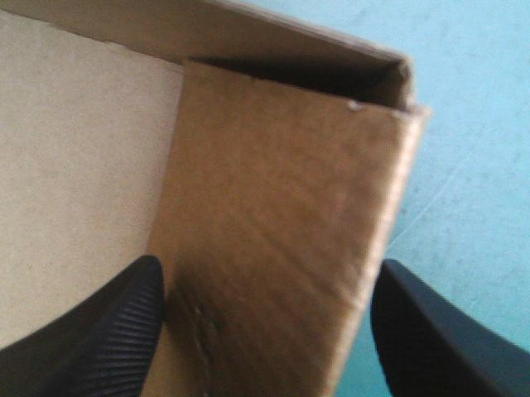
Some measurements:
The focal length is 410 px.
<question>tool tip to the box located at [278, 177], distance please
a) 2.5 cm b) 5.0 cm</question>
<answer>b</answer>
